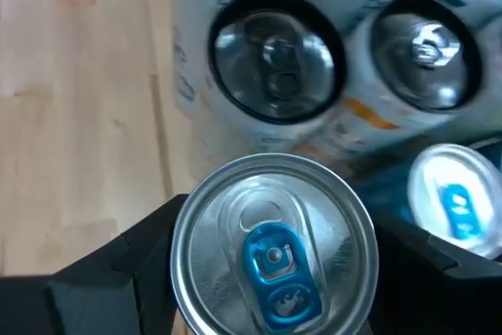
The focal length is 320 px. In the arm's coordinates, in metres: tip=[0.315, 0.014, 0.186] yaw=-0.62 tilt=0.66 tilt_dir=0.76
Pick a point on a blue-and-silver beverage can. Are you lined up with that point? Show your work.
Blue-and-silver beverage can: at (274, 266)
Going straight down, the gripper lands at: (270, 212)
Gap right in the picture ≈ -0.006 m
Gap up in the picture ≈ -0.017 m
Picture right, in the arm's axes = (cos(yaw), sin(yaw)) = (cos(-0.62), sin(-0.62)) = (0.814, -0.581)
Picture up, in the arm's axes = (-sin(yaw), cos(yaw)) = (0.581, 0.814)
Move = gap right * picture right + gap up * picture up = -0.006 * (0.814, -0.581) + (-0.017) * (0.581, 0.814) = (-0.015, -0.010) m
New position = tip + move = (0.315, 0.014) + (-0.015, -0.010) = (0.300, 0.004) m
Distance to move = sqrt((-0.015)^2 + (-0.010)^2) = 0.018 m
Lined up (within 0.02 m)? 0.018 < 0.02, so yes
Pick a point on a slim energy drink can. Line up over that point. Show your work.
Slim energy drink can: at (272, 84)
Going straight down, the gripper lands at: (270, 212)
Gap right in the picture ≈ -0.001 m
Gap up in the picture ≈ 0.044 m
Picture right, in the arm's axes = (cos(yaw), sin(yaw)) = (cos(-0.62), sin(-0.62)) = (0.814, -0.581)
Picture up, in the arm's axes = (-sin(yaw), cos(yaw)) = (0.581, 0.814)
Move = gap right * picture right + gap up * picture up = -0.001 * (0.814, -0.581) + 0.044 * (0.581, 0.814) = (0.025, 0.036) m
New position = tip + move = (0.315, 0.014) + (0.025, 0.036) = (0.340, 0.050) m
Distance to move = sqrt(0.025^2 + 0.036^2) = 0.044 m
Lined up before the move (within 0.02 m)? 0.044 >= 0.02, so no
